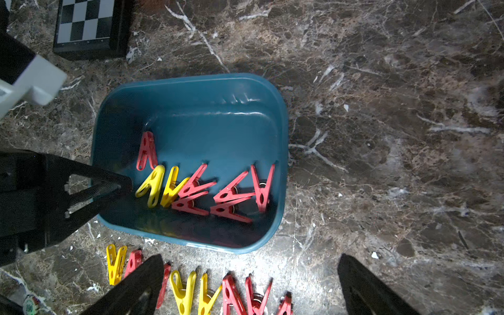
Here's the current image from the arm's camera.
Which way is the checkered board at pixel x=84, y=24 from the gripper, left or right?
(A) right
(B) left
B
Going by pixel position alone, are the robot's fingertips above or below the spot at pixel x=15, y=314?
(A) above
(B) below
A
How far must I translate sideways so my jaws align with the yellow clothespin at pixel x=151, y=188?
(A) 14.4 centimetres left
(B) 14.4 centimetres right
A
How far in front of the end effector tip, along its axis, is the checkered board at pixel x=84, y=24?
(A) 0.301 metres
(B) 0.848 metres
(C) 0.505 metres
A
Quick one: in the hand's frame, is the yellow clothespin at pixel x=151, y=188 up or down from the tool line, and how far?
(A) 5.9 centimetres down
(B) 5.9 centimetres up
A
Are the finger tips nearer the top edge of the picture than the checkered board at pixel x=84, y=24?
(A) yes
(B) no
B
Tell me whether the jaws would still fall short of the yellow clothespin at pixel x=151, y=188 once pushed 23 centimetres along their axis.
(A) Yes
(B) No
B
